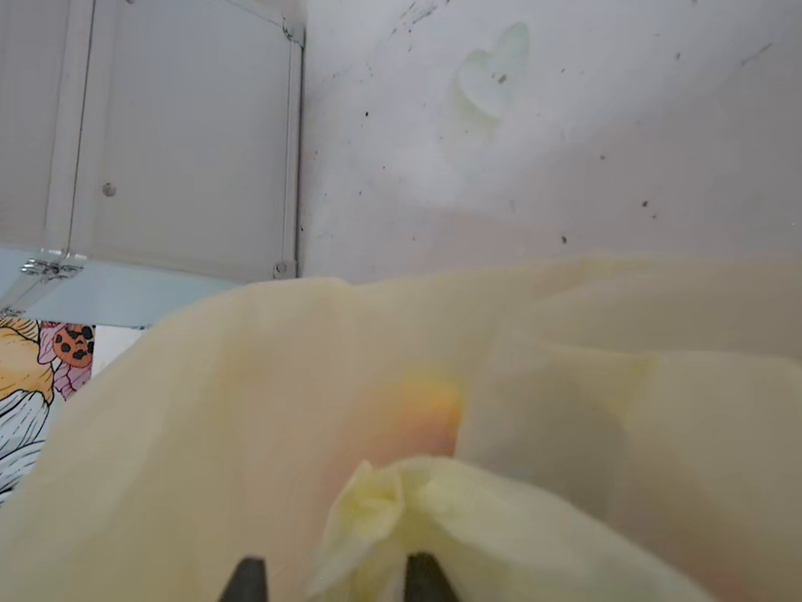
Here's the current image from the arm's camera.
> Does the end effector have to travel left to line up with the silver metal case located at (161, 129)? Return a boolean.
true
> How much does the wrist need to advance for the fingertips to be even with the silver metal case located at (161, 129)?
about 21.2 centimeters
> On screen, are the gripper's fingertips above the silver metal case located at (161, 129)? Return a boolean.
false
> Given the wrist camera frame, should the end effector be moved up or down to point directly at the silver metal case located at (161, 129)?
up
